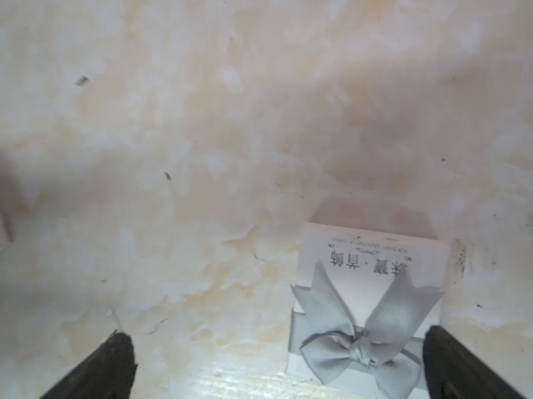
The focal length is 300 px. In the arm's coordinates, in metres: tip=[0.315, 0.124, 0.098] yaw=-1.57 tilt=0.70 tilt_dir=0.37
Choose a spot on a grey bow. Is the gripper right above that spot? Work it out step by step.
Grey bow: at (338, 345)
Where the gripper would land: (316, 304)
Error right in the picture ≈ 0.011 m
Error up in the picture ≈ -0.018 m
Picture right, in the arm's axes = (cos(yaw), sin(yaw)) = (cos(-1.57), sin(-1.57)) = (0.001, -1.000)
Picture up, in the arm's axes = (-sin(yaw), cos(yaw)) = (1.000, 0.001)
Move = error right × picture right + error up × picture up = 0.011 × (0.001, -1.000) + (-0.018) × (1.000, 0.001) = (-0.018, -0.011) m
Target = tip + move = (0.315, 0.124) + (-0.018, -0.011) = (0.297, 0.113) m
Distance to move = √((-0.018)² + (-0.011)²) = 0.021 m
Lined up (within 0.02 m)? 0.021 ≥ 0.02, so no
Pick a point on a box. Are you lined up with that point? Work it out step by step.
Box: at (361, 257)
Where the gripper would land: (316, 304)
Error right in the picture ≈ 0.024 m
Error up in the picture ≈ 0.023 m
Picture right, in the arm's axes = (cos(yaw), sin(yaw)) = (cos(-1.57), sin(-1.57)) = (0.001, -1.000)
Picture up, in the arm's axes = (-sin(yaw), cos(yaw)) = (1.000, 0.001)
Move = error right × picture right + error up × picture up = 0.024 × (0.001, -1.000) + 0.023 × (1.000, 0.001) = (0.023, -0.024) m
Target = tip + move = (0.315, 0.124) + (0.023, -0.024) = (0.338, 0.100) m
Distance to move = √(0.023² + (-0.024)²) = 0.033 m
Lined up (within 0.02 m)? 0.033 ≥ 0.02, so no
